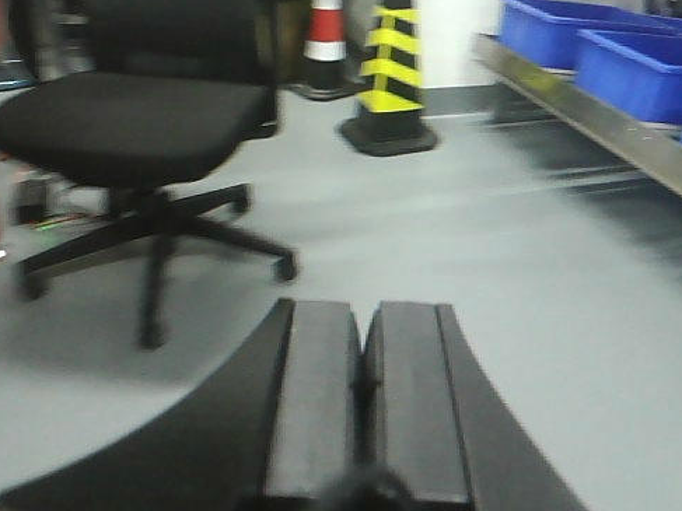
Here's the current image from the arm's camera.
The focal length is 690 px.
How far away from the viewer does point [258, 301] sit in feet? -> approximately 5.1ft
Is point [333, 297] nearer the camera than point [595, 206], or is it the reverse? -> point [333, 297]
Which sits closer to the camera, point [178, 347] or point [223, 431], in this frame? -> point [223, 431]
Depth reading at point [140, 350] in feet? -> approximately 4.7ft
